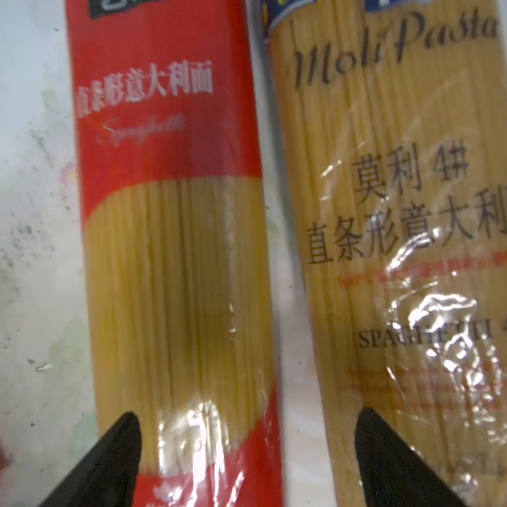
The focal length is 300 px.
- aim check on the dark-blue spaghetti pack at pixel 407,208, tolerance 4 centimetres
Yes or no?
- No.
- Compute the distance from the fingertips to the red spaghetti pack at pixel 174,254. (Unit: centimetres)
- Approximately 6.0 centimetres.
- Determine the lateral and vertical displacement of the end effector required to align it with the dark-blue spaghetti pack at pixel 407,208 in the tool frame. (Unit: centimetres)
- 5.6 centimetres right, 5.6 centimetres up.
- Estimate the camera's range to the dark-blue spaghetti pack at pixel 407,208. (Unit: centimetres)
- Approximately 9.8 centimetres.
